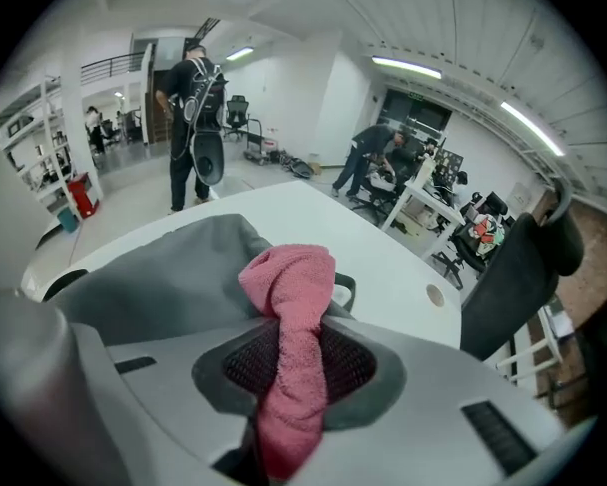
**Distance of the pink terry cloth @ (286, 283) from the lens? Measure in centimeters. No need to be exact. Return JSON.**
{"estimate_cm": 10}

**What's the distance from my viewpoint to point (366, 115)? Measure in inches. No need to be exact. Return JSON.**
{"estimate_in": 120}

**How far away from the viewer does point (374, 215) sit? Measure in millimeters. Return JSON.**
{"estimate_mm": 2084}

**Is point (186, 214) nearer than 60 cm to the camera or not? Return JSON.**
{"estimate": true}

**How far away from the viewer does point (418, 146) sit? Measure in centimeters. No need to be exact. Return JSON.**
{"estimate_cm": 311}

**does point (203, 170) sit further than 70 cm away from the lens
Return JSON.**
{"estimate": true}

